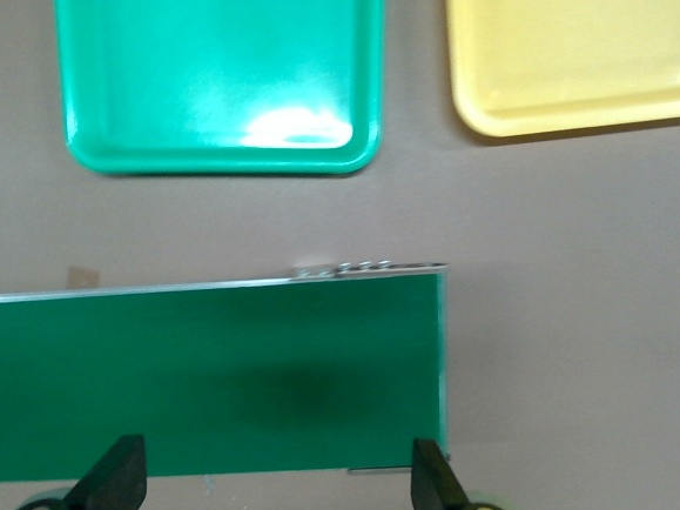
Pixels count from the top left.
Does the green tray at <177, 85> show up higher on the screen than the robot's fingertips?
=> Yes.
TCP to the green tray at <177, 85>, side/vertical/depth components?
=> Left 10.0 cm, then up 20.0 cm, then forward 23.9 cm.
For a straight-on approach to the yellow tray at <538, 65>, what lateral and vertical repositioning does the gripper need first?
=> Right 19.5 cm, then up 21.2 cm.
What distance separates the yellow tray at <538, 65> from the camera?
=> 36.5 cm.
